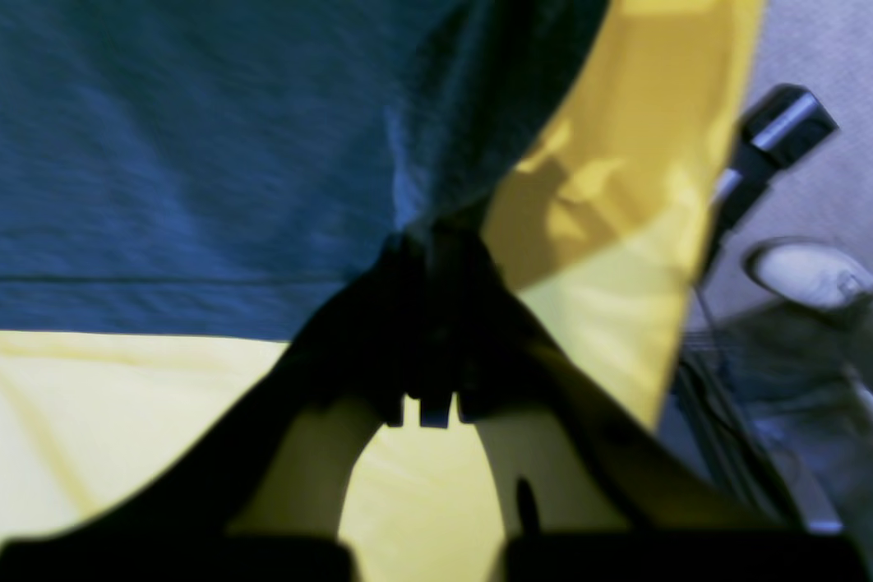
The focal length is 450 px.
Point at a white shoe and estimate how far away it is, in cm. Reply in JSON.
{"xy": [801, 268], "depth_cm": 87.1}
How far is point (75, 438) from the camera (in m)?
0.294
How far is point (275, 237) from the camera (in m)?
0.181
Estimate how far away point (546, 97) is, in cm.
12.8
